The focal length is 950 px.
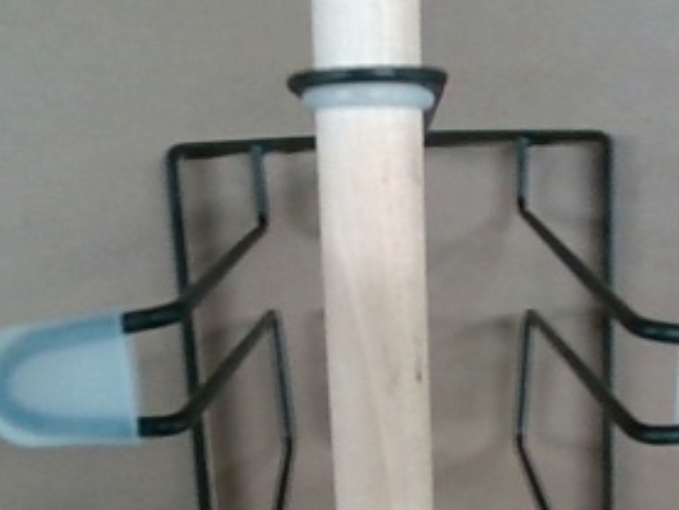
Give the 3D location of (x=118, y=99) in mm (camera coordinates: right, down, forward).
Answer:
(-64, -45, 299)

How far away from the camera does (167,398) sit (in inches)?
11.97

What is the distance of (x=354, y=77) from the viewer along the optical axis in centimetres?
12.1

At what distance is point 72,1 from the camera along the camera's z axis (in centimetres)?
29.8

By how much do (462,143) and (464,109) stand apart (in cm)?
1.0

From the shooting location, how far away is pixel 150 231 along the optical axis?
0.300 metres

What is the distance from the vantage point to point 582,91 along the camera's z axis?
0.284m

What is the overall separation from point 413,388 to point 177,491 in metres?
0.200

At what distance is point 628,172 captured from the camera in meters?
0.285

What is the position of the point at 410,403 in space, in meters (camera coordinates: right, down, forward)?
(0.009, 0.020, 0.125)

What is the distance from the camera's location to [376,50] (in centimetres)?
12.2

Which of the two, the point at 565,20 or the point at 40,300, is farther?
the point at 40,300

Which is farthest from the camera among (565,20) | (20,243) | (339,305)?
(20,243)

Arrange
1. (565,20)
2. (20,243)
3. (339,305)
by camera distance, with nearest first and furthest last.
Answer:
1. (339,305)
2. (565,20)
3. (20,243)

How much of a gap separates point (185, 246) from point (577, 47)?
13.1cm

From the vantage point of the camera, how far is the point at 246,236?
0.976 ft

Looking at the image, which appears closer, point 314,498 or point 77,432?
point 77,432

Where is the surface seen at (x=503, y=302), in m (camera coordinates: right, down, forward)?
(0.051, 0.015, 0.291)

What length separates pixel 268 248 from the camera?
29.7 centimetres

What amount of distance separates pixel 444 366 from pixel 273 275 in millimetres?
60

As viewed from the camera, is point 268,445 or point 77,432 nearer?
point 77,432

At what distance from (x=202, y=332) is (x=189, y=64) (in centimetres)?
7.9
